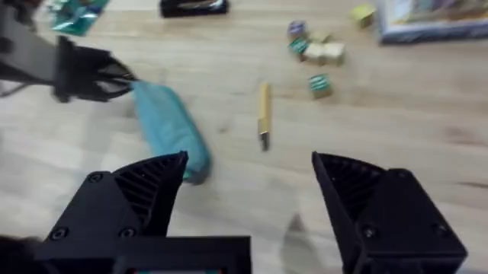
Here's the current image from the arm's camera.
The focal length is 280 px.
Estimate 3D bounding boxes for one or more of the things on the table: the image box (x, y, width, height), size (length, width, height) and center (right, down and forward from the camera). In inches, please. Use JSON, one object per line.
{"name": "small wooden cube", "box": [309, 74, 23, 26], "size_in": [1.4, 1.2, 1.3], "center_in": [5.3, -3.5, 19.5]}
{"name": "teal plastic packet", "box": [132, 81, 78, 103], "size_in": [7.8, 2.8, 3.6], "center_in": [-5.2, -0.7, 20.4]}
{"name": "small wooden cube", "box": [323, 42, 22, 23], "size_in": [1.5, 1.3, 1.2], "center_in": [6.5, -6.0, 20.2]}
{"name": "small wooden cube", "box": [303, 43, 23, 22], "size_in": [1.5, 1.2, 1.2], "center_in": [5.4, -6.1, 20.6]}
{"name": "small wooden cube", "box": [288, 38, 21, 23], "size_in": [1.4, 1.2, 1.2], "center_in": [4.3, -6.6, 21.2]}
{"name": "small wooden cube", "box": [287, 21, 20, 20], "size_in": [1.3, 1.3, 1.2], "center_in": [4.3, -8.2, 21.9]}

